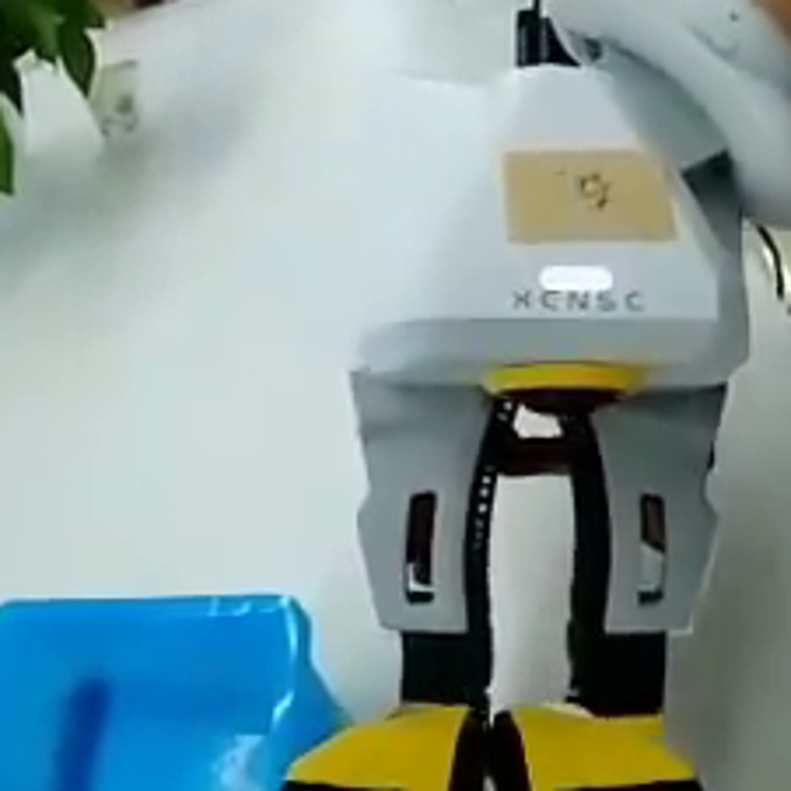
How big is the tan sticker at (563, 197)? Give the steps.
Real span ≈ 2.5 cm
Opposite edges: (505, 197), (670, 197)
Span in the image = 670 - 505 = 165 px
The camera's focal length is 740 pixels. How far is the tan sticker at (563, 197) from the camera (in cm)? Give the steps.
Distance = focal length * real span / span in the image = 740 * 2.5 / 165 = 11.2 cm
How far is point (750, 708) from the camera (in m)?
0.219
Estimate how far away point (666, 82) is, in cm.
11.4
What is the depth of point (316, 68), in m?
0.796
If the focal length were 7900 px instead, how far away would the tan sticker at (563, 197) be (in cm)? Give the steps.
Distance = focal length * real span / span in the image = 7900 * 2.5 / 165 = 119.7 cm
